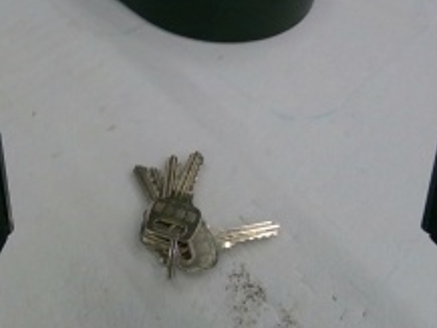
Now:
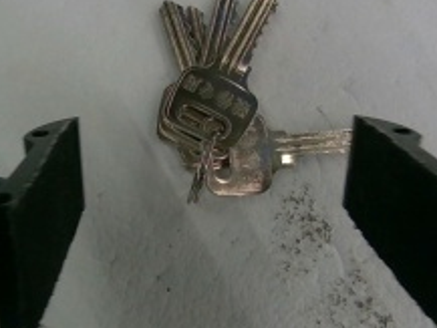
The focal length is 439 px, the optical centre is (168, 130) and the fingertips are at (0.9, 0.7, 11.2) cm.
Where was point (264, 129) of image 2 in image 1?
[208, 229]
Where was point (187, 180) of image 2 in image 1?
[164, 271]
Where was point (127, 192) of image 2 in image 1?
[124, 285]
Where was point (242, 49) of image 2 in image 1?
[187, 184]
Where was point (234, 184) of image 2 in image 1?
[194, 263]
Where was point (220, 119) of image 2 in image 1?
[179, 225]
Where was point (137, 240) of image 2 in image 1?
[135, 317]
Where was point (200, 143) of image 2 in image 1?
[169, 242]
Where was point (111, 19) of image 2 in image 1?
[103, 179]
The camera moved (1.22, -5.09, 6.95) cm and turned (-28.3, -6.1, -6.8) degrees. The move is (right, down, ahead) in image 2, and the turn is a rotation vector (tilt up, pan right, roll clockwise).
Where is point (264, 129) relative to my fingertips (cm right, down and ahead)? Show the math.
Same point in image 1: (208, 229)
Lens distortion: small
With the camera's turn undone = (208, 229) rotated by (28.3, 6.1, 6.8) degrees = (258, 15)
Parallax in y = 15 − 129 = -114 px
Pixels from centre = 15 − 130 = -115 px
Depth = (focal length × move down − pixels from centre × move ahead) / parallax = (439 × (-5.09) − (-115) × 6.95) / (-114) = (-2234.51 − (-799.25)) / (-114) = -1435.26 / (-114) = 12.6 cm
Right of the camera = (x − centre x) × depth / focal length = (264 − 168) × 12.6 / 439 = 2.8 cm
Down from the camera = (y − centre y) × depth / focal length = (129 − 130) × 12.6 / 439 = 0.0 cm
Offset = (right, down, depth) − fingertips = (2.8, 0.0, 12.6) − (0.9, 0.7, 11.2) = (1.9, -0.7, 1.4) cm
Between the fingers? maybe
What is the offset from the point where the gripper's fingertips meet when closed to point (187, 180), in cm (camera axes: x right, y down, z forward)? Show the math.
Same point in image 1: (164, 271)
Lens distortion: small
With the camera's turn undone = (164, 271) rotated by (28.3, 6.1, 6.8) degrees = (208, 50)
Parallax in y = 50 − 180 = -130 px
Pixels from centre = 50 − 130 = -80 px
Depth = (focal length × move down − pixels from centre × move ahead) / parallax = (439 × (-5.09) − (-80) × 6.95) / (-130) = (-2234.51 − (-556)) / (-130) = -1678.51 / (-130) = 12.9 cm
Right of the camera = (x − centre x) × depth / focal length = (187 − 168) × 12.9 / 439 = 0.6 cm
Down from the camera = (y − centre y) × depth / focal length = (180 − 130) × 12.9 / 439 = 1.5 cm
Offset = (right, down, depth) − fingertips = (0.6, 1.5, 12.9) − (0.9, 0.7, 11.2) = (-0.3, 0.8, 1.7) cm
Between the fingers? maybe
